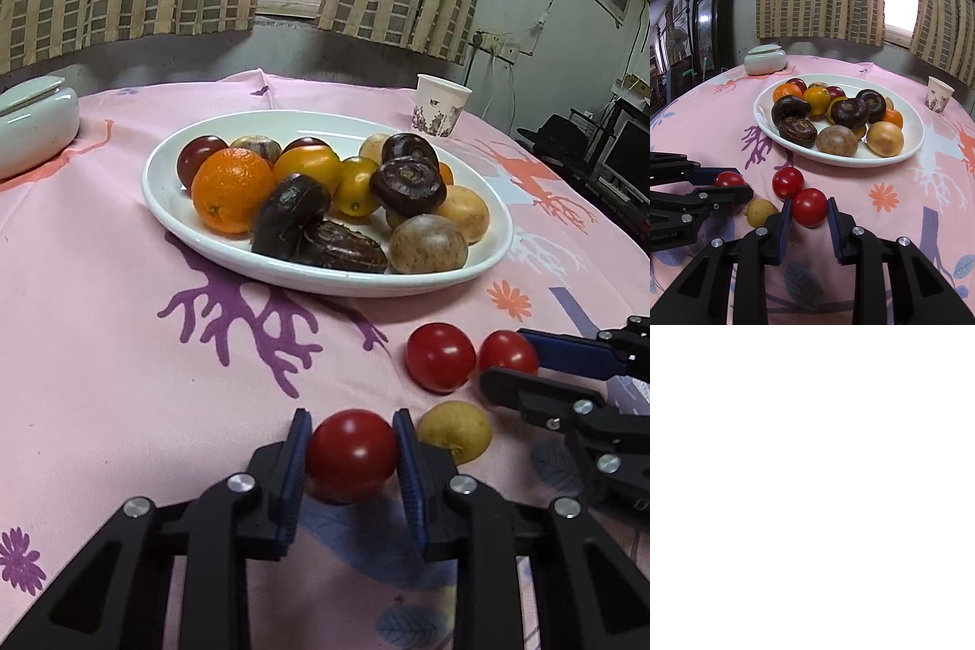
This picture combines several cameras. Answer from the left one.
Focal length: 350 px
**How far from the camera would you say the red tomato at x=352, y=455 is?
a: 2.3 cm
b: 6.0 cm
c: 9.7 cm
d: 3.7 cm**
c

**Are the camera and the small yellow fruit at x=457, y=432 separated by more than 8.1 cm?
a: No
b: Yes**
b

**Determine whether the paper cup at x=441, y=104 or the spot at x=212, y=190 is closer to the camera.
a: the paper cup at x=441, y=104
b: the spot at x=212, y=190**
b

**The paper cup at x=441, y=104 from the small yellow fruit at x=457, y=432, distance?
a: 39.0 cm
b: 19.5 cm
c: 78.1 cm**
a

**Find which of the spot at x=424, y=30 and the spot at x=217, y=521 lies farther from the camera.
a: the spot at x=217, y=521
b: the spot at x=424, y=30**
b

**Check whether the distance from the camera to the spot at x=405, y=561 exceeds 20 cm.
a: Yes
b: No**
b

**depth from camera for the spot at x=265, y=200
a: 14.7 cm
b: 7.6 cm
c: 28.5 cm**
a

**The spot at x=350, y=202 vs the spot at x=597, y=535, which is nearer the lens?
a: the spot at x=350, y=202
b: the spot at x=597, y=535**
b

